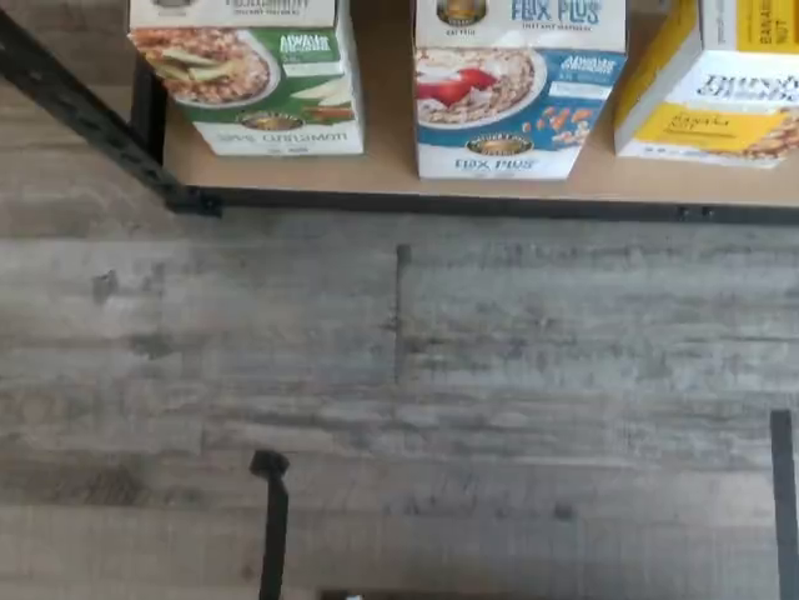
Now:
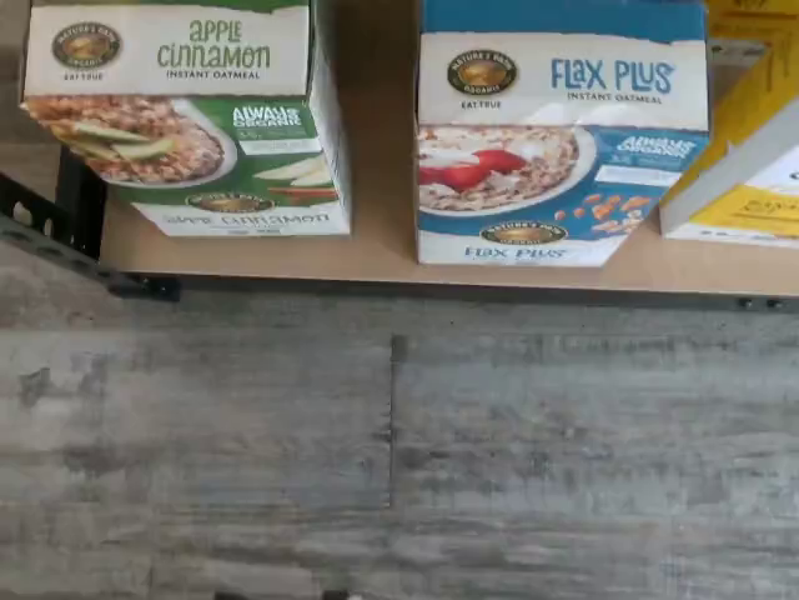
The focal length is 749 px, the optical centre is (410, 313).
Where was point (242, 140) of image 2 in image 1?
[285, 64]
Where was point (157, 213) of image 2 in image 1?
[212, 131]
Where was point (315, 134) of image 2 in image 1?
[339, 58]
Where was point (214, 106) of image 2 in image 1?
[267, 35]
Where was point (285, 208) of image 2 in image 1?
[313, 126]
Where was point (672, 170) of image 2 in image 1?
[603, 85]
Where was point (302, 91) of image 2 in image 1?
[331, 24]
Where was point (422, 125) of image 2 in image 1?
[418, 48]
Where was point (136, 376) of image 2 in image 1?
[188, 278]
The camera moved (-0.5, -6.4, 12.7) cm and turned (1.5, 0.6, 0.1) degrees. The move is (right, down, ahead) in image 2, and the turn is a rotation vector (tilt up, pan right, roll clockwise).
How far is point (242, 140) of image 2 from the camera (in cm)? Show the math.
Match in image 1: (285, 64)
Lens distortion: small
Without the rotation = (285, 64) rotated by (-1.5, -0.6, -0.1) degrees = (278, 85)
Shift in y = 85 − 140 = -55 px
Pixels from centre = 85 − 313 = -228 px
Depth = (focal length × move down − pixels from centre × move ahead) / shift = (749 × (-6.4) − (-228) × 12.7) / (-55) = (-4793.6 − (-2895.6)) / (-55) = -1898 / (-55) = 34.5 cm
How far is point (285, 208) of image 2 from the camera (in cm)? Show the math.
Match in image 1: (313, 126)
Lens distortion: small
Without the rotation = (313, 126) rotated by (-1.5, -0.6, -0.1) degrees = (305, 147)
Shift in y = 147 − 208 = -61 px
Pixels from centre = 147 − 313 = -166 px
Depth = (focal length × move down − pixels from centre × move ahead) / shift = (749 × (-6.4) − (-166) × 12.7) / (-61) = (-4793.6 − (-2108.2)) / (-61) = -2685.4 / (-61) = 44.0 cm
